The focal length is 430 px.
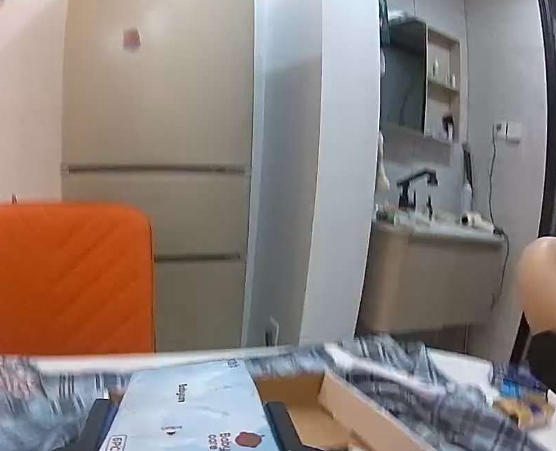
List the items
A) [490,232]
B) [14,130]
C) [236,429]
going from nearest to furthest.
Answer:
[236,429] < [14,130] < [490,232]

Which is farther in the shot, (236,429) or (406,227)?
(406,227)

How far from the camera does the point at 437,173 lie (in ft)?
7.125

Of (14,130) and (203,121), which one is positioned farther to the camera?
(14,130)

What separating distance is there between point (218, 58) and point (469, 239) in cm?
124.4

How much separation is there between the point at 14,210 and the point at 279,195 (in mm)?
1102

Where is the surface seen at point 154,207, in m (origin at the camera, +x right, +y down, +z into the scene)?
(-0.325, -0.051, 1.106)

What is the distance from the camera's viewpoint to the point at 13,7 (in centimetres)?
125.7

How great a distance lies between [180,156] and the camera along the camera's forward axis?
44.05 inches

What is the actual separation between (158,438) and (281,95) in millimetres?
1636

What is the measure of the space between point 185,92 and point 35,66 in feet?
2.358

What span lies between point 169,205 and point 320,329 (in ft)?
2.338

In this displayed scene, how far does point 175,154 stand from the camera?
111.3cm

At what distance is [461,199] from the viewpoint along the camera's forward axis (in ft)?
7.087

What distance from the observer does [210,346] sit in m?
1.236

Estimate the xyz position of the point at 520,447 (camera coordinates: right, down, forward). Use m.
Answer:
(0.265, 0.205, 0.346)

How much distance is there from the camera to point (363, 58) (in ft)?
4.606

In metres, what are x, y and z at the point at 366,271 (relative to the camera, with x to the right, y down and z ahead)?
(0.352, 0.171, 1.657)

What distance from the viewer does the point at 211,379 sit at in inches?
5.06

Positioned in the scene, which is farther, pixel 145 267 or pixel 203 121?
pixel 203 121

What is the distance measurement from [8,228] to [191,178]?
563mm

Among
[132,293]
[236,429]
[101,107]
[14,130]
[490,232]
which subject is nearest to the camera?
[236,429]

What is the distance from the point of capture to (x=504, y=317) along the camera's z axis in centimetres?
192.7
